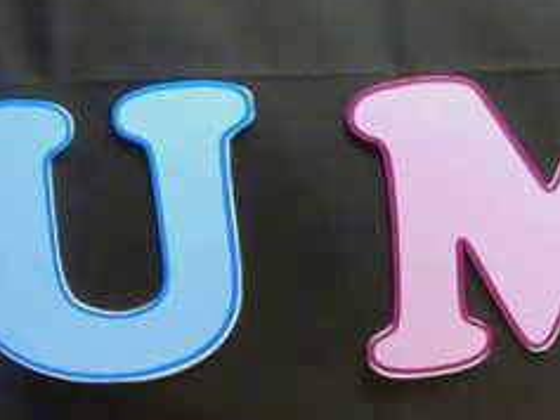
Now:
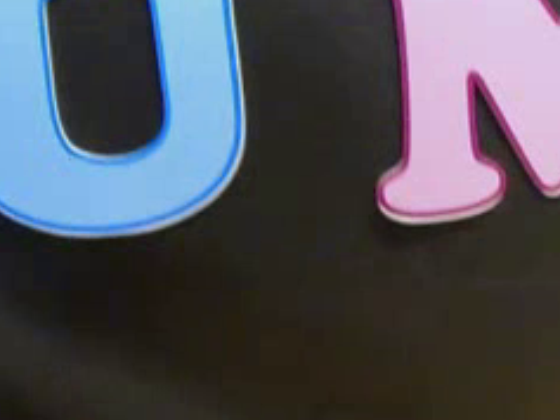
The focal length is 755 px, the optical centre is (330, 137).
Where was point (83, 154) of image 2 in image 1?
[87, 308]
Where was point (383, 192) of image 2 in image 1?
[374, 351]
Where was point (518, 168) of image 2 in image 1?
[505, 327]
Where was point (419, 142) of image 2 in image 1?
[409, 305]
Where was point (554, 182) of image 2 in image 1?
[539, 339]
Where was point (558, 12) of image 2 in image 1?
[546, 178]
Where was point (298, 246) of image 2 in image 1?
[292, 397]
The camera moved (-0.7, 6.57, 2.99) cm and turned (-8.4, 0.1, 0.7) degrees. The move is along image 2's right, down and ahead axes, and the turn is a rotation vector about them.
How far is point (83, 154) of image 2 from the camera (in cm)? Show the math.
Match in image 1: (87, 308)
Lens distortion: too large to triangulate
Depth by eye ≈ 66.0 cm
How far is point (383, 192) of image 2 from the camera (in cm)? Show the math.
Match in image 1: (374, 351)
Lens distortion: too large to triangulate
Depth by eye ≈ 68.4 cm
